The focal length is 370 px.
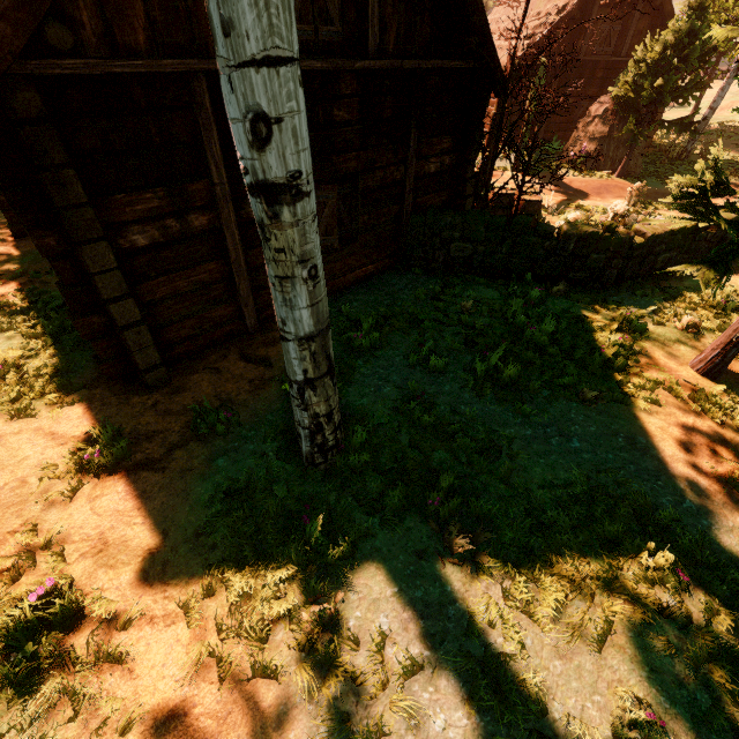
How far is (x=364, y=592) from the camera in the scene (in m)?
3.46

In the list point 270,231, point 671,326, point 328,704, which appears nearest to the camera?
point 270,231

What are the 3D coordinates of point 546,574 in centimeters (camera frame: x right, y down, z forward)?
(173, 200, 361)

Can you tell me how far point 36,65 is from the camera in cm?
333

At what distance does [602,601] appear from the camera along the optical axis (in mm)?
3443

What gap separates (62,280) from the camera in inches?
171

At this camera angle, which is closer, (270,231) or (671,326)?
(270,231)

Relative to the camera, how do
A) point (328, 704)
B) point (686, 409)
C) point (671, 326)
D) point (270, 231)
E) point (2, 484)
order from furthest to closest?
point (671, 326) > point (686, 409) > point (2, 484) > point (328, 704) > point (270, 231)

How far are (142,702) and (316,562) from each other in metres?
1.61

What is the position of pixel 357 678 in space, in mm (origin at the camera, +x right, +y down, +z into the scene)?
(-97, 2480, 2967)

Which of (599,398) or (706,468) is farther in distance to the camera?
(599,398)

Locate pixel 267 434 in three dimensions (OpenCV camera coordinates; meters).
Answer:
(-1.34, 0.85, 4.83)

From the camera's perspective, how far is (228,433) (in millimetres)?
4852

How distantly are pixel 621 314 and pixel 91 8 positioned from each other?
867cm

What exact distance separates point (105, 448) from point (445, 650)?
4282mm

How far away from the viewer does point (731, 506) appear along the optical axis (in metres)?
4.29

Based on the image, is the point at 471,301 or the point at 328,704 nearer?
the point at 328,704

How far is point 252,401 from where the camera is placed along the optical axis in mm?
5305

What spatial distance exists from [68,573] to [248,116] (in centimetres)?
429

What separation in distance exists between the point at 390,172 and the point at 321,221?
1812 mm

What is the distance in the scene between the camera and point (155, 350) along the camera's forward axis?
17.2 feet

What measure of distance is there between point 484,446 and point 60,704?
14.9 ft

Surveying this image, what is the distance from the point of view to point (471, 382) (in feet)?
18.2
